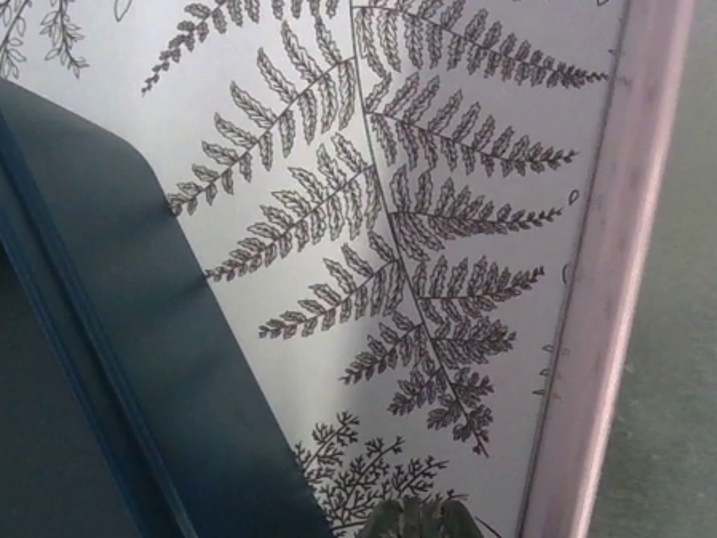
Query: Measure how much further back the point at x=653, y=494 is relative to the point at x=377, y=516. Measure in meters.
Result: Around 0.047 m
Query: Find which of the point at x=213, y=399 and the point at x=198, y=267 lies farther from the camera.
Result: The point at x=198, y=267
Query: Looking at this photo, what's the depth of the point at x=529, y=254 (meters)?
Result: Around 0.143 m
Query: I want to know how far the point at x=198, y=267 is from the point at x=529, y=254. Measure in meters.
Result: Around 0.073 m
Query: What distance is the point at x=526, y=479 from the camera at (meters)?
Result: Around 0.140 m
